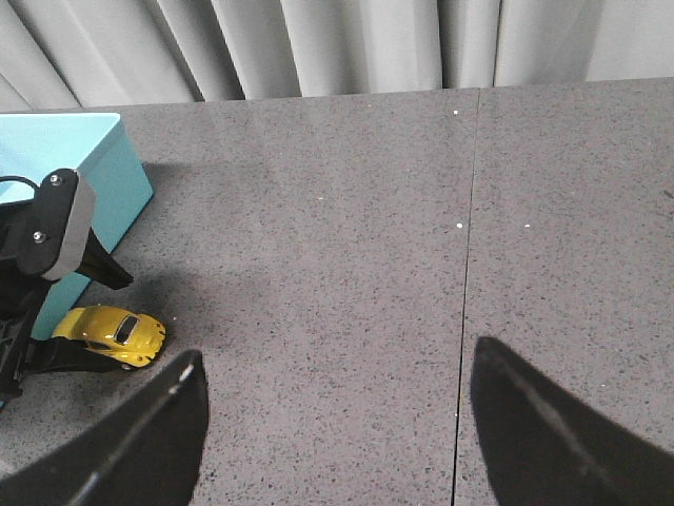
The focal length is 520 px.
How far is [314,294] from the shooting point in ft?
1.494

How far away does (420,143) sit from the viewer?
57.3cm

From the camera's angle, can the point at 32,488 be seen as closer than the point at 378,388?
Yes

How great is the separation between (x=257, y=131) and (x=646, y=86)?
17.40 inches

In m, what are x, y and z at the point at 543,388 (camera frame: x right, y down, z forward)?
(0.036, 0.025, 0.089)

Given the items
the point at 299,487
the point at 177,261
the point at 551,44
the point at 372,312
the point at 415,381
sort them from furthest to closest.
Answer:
the point at 551,44 > the point at 177,261 > the point at 372,312 > the point at 415,381 > the point at 299,487

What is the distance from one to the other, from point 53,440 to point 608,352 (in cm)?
42.0

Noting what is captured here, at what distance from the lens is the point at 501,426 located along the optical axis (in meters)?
0.097

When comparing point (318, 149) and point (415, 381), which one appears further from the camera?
point (318, 149)

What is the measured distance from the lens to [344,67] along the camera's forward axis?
667 millimetres

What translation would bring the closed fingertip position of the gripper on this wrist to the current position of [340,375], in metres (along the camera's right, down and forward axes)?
(0.002, 0.071, 0.280)

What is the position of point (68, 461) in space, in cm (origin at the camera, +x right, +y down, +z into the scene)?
(-3.7, 3.0, 7.2)

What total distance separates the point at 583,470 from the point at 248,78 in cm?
69.0

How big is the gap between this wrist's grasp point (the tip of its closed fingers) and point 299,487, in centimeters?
26.6

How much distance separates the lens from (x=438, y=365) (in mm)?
387

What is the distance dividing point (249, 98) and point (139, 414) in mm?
673

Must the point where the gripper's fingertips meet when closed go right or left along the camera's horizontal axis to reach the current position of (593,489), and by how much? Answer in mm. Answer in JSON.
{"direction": "right", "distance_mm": 29}

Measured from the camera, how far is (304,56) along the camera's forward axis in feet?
2.122

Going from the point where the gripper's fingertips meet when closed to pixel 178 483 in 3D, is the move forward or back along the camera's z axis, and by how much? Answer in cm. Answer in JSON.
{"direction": "back", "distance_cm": 2.3}

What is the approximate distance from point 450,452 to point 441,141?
33.7cm

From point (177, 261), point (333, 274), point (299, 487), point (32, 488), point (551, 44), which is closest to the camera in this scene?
point (32, 488)

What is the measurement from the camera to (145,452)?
8.0 cm

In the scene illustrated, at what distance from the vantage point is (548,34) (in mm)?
584

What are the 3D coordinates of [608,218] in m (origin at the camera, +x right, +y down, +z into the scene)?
(0.238, -0.019, 0.453)

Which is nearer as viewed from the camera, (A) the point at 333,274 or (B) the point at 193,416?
(B) the point at 193,416

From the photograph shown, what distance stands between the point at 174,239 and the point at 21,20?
0.427 metres

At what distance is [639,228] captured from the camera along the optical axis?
0.439m
